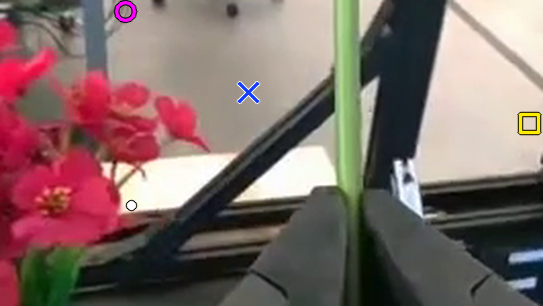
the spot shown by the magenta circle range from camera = 3107 millimetres
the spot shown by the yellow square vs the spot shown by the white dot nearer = The spot shown by the white dot
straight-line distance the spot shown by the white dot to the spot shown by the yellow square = 2182 millimetres
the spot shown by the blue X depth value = 2574 millimetres
